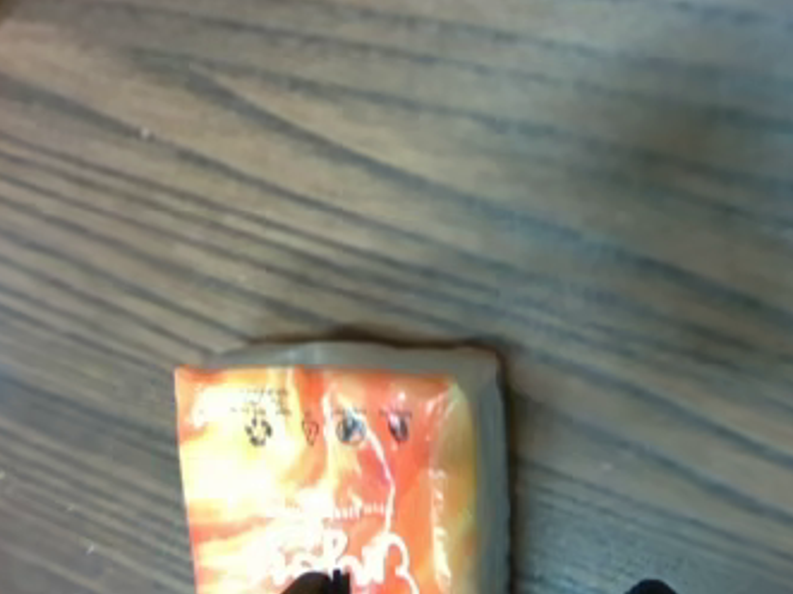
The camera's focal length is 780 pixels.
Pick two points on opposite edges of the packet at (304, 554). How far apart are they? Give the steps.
Actual span ≈ 5.4 cm
Endpoints: (192, 554), (506, 554)
Apparent span = 506 - 192 = 314 px
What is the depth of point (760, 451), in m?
0.132
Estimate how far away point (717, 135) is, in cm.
12.5
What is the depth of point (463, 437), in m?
0.118
